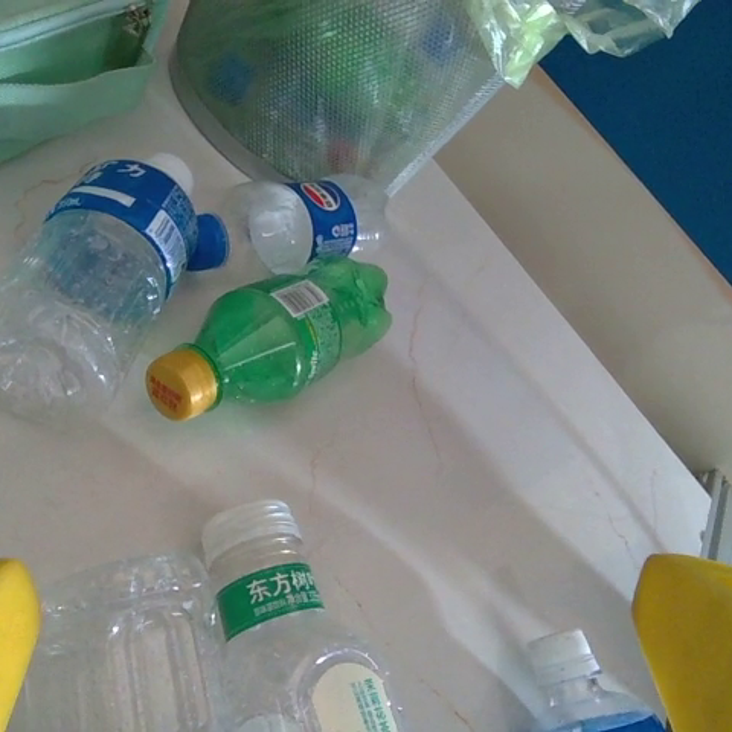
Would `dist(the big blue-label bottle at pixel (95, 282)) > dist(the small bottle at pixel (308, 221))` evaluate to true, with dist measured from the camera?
no
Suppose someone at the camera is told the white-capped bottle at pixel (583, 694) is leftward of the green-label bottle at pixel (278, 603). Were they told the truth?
no
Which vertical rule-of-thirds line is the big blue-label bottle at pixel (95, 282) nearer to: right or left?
left
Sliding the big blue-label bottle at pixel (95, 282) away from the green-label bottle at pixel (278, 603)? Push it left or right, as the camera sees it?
left
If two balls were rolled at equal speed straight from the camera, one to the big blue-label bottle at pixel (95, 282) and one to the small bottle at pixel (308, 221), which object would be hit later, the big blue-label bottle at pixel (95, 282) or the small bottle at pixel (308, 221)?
the small bottle
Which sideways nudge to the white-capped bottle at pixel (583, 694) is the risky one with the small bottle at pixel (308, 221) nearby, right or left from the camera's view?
left
